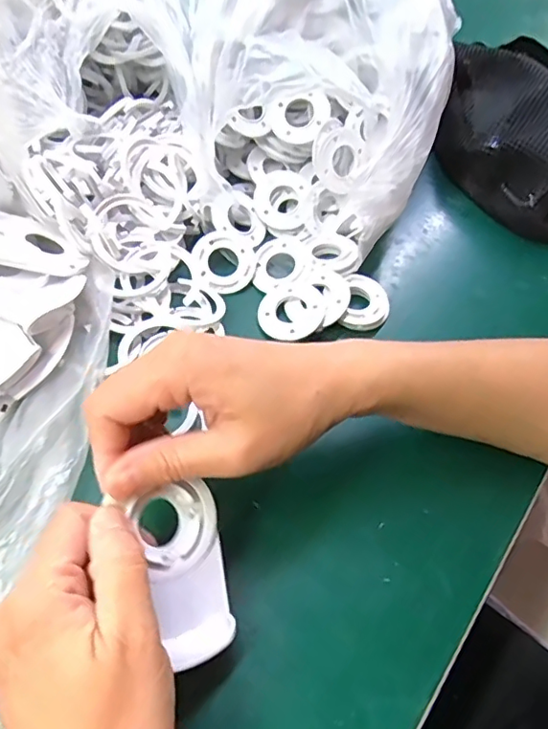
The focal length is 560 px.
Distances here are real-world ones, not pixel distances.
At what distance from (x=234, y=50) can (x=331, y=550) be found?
0.321m

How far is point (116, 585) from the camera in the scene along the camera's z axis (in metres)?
0.205

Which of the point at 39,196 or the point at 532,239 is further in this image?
the point at 532,239

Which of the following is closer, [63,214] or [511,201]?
[63,214]

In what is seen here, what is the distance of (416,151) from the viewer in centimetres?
39.0

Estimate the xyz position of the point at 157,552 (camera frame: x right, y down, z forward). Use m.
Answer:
(-0.051, 0.083, 0.246)

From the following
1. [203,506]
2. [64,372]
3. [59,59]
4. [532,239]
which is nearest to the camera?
[203,506]

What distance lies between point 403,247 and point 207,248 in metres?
0.157

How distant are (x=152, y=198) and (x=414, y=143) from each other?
0.614 feet

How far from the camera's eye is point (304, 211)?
0.415 metres

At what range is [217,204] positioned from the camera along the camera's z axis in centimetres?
39.5

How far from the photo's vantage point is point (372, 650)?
272mm

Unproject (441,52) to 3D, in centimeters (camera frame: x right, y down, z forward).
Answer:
(11.9, -22.3, 39.7)

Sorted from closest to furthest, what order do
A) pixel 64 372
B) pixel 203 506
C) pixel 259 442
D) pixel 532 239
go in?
pixel 259 442, pixel 203 506, pixel 64 372, pixel 532 239

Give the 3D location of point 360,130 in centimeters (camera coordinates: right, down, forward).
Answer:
(6.3, -17.0, 40.6)

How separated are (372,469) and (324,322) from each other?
0.103 meters

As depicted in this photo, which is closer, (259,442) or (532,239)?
(259,442)

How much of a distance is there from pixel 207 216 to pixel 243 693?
11.54 inches

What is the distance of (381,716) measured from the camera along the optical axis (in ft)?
0.843

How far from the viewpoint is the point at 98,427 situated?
235mm

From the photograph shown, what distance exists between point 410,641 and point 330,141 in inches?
12.84

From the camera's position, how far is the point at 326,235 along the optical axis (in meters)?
0.417

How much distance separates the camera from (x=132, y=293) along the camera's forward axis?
35.8 cm
